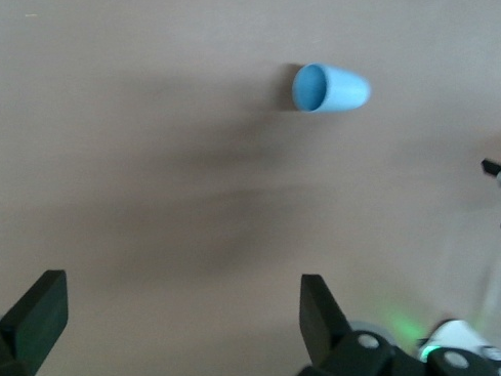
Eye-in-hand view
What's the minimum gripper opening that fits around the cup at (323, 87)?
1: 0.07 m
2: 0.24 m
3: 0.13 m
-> 1: 0.07 m
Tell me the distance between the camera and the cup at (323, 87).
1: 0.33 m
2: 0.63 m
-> 2: 0.63 m
